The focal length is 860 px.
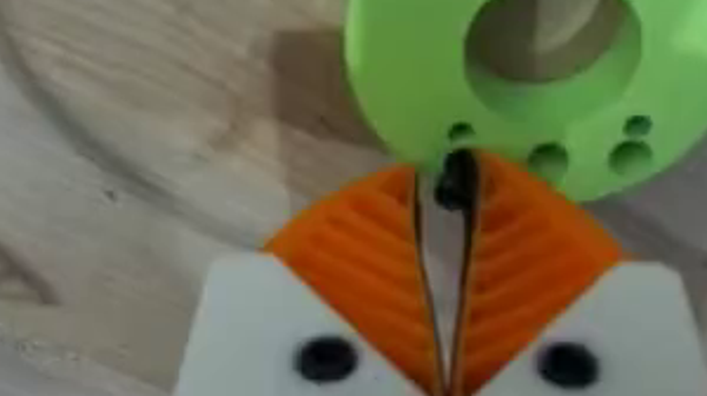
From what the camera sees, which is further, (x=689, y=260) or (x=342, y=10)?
(x=689, y=260)

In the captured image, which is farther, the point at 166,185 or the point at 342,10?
the point at 166,185

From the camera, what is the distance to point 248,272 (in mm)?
161

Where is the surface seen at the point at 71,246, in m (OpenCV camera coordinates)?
(-0.077, 0.013, 0.246)

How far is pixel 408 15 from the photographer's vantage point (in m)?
0.175

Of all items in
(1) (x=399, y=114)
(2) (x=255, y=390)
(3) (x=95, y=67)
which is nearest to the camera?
(2) (x=255, y=390)

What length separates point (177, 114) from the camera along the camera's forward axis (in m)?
0.218

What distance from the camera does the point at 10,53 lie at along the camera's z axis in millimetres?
210

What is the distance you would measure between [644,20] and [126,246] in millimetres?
151

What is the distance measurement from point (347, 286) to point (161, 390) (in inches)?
5.31

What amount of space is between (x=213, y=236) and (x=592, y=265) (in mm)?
115

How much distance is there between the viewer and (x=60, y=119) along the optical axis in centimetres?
22.1

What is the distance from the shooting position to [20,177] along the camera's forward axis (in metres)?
0.233

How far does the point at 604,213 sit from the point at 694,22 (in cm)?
6.9

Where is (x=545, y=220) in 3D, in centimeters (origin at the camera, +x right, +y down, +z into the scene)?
(3.8, 0.4, 17.0)

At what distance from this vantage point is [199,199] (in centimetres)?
23.4

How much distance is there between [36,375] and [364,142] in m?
0.135

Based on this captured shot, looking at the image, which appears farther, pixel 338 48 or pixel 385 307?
pixel 338 48

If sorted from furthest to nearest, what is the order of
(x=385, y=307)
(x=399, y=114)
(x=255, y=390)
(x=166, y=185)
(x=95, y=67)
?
1. (x=166, y=185)
2. (x=95, y=67)
3. (x=399, y=114)
4. (x=385, y=307)
5. (x=255, y=390)

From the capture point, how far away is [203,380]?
14.0cm

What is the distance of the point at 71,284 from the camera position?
255 millimetres

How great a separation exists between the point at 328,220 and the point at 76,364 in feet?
0.439

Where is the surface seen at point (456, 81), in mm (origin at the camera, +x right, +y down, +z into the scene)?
(22, -25, 184)
